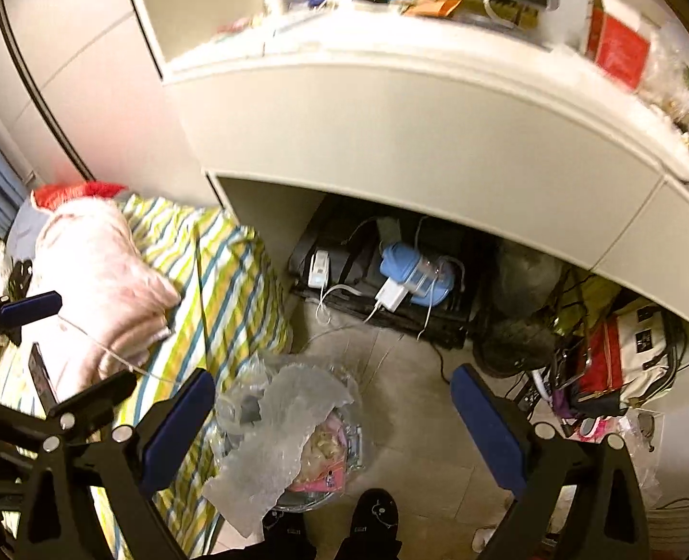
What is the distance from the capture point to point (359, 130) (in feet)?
0.87

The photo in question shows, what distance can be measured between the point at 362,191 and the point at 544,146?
211mm

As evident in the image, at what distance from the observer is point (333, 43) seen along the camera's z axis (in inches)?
8.02

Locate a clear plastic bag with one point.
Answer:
(243, 405)

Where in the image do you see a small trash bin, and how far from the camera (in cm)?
(335,487), 39.3 cm

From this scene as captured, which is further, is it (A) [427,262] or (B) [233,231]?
(A) [427,262]

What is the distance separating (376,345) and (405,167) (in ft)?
2.15

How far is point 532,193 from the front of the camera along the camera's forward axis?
0.24m

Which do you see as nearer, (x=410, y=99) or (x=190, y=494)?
(x=410, y=99)

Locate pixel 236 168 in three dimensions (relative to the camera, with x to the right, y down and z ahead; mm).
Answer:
(-151, -158, 373)

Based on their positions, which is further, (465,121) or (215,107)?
(215,107)

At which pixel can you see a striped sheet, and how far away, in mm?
[219, 300], 498 mm

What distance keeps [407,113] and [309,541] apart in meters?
0.91

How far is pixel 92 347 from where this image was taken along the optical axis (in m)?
0.29

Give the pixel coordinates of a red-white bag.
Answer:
(623,353)

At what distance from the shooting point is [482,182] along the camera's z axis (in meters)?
0.26

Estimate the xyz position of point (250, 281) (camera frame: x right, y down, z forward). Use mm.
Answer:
(-190, 2, 571)

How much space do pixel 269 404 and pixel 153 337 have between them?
0.23m

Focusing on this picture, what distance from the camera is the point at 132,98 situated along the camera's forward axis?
366 mm

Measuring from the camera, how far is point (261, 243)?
63.6 cm

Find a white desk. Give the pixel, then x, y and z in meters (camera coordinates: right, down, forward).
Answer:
(431,131), at (0.081, -0.137, 0.239)

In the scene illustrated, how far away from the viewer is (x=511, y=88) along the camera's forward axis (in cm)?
17.2
